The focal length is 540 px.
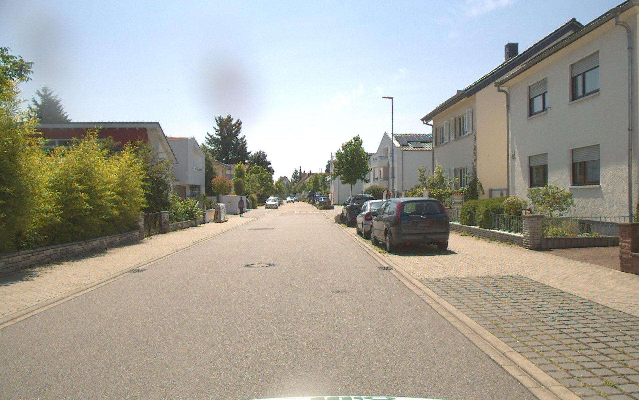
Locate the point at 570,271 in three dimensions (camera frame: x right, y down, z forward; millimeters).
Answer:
(5059, 1457, 11039)

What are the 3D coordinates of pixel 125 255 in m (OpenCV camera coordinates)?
(-5.87, 1.63, 15.81)

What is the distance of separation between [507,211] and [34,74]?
669 inches

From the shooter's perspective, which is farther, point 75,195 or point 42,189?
point 75,195

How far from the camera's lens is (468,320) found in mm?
6988

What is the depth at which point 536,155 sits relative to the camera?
21764mm

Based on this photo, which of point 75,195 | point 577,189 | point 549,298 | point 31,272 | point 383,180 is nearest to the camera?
point 549,298

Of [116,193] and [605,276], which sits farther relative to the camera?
[116,193]

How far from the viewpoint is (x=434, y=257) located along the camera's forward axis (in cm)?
1435

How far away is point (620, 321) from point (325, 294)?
4328mm

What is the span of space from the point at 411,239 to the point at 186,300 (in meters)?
7.59

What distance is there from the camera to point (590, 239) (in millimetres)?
15940

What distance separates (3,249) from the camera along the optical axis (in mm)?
11895

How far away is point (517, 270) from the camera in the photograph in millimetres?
11253

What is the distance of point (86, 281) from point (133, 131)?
28.2 meters

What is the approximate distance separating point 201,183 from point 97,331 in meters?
51.8

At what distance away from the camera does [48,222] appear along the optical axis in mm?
13115

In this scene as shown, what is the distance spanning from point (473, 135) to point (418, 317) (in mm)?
23556

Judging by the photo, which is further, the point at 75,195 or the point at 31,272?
the point at 75,195

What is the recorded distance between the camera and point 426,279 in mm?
10549

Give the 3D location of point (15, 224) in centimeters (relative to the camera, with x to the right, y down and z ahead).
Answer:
(-638, 54, 1109)

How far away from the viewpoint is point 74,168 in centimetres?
1545

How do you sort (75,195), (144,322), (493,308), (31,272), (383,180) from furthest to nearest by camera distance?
1. (383,180)
2. (75,195)
3. (31,272)
4. (493,308)
5. (144,322)
